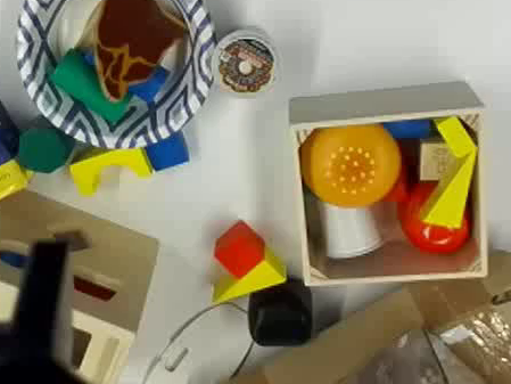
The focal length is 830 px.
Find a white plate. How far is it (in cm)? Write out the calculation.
Location: (34, 43)
Endpoints: (18, 33), (216, 64)
Size in the image = √((216 - 18)² + (64 - 33)²) = 200 px
True size ≈ 15.1 cm
Depth = focal length · true size / size in the image = 830 · 15.1 / 200 = 62.7 cm
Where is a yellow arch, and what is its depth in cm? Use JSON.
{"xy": [96, 161], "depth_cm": 66.1}
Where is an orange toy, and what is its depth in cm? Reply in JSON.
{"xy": [355, 164], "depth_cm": 60.6}
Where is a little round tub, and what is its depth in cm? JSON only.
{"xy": [248, 63], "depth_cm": 59.7}
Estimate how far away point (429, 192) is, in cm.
62.1
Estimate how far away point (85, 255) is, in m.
0.665
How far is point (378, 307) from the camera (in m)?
0.692
